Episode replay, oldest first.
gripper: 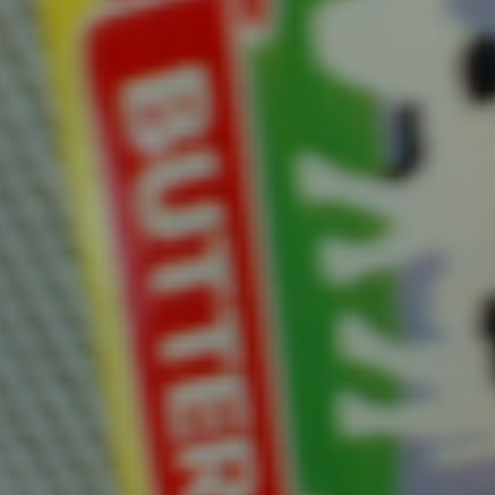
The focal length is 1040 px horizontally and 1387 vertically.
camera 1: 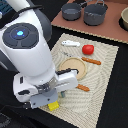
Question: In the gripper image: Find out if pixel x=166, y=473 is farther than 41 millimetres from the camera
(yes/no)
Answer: Yes.

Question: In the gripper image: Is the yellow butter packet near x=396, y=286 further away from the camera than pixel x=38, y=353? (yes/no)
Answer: No.

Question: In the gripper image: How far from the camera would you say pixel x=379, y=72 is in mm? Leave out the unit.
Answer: 54

